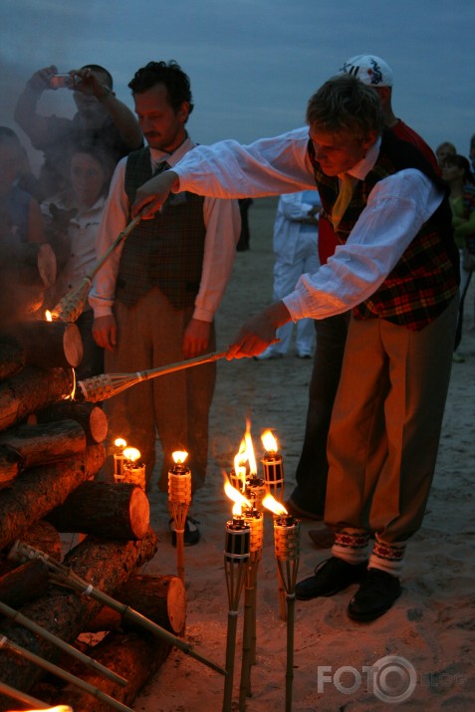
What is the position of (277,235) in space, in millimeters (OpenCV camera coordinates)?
(443, -1339, 9430)

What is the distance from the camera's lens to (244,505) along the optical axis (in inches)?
111

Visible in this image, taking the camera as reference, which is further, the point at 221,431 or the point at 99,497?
the point at 221,431

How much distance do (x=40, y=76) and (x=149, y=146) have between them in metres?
0.66

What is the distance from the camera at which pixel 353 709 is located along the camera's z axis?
9.48ft

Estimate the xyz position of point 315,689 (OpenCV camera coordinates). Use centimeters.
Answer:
(28, 119, 302)

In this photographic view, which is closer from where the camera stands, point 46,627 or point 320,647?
point 46,627

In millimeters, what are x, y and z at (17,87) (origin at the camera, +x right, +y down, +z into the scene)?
(-1103, -1348, 4254)

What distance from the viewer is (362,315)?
356cm

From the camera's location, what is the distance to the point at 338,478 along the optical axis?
12.4 ft

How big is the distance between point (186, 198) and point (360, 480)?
1.69 m

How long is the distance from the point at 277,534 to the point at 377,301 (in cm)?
117

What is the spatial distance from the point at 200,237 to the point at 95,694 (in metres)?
2.66

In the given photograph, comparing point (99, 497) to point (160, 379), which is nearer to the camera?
point (99, 497)

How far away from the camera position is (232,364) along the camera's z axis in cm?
968

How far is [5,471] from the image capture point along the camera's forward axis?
288 centimetres

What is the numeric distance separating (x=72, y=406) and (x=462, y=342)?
801 cm

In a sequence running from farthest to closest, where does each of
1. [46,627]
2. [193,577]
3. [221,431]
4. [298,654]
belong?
1. [221,431]
2. [193,577]
3. [298,654]
4. [46,627]

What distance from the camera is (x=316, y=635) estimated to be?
11.3ft

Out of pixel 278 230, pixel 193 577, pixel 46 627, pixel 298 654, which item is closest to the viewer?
pixel 46 627

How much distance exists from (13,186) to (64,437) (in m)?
2.06

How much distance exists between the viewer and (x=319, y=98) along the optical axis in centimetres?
310

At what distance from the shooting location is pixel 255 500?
3.06 meters
